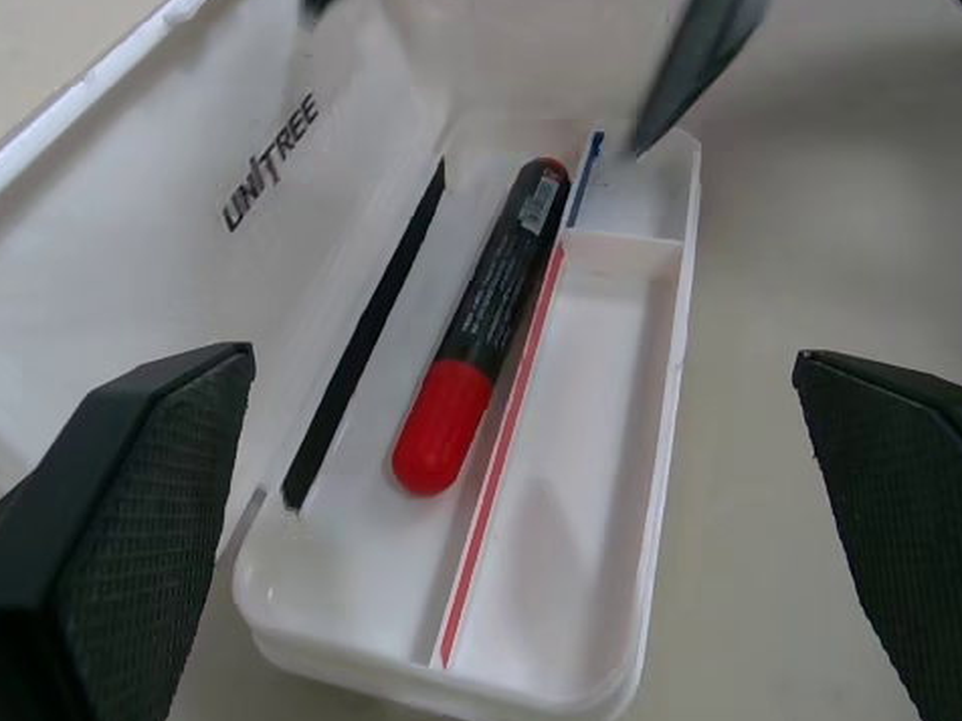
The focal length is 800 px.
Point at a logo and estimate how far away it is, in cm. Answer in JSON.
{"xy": [265, 172], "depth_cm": 20.6}
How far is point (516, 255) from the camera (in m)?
0.23
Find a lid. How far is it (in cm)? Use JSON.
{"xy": [221, 186], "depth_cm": 18.7}
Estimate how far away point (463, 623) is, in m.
0.18
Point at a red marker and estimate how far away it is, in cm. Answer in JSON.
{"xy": [441, 425], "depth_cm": 20.0}
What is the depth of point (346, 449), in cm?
20.8
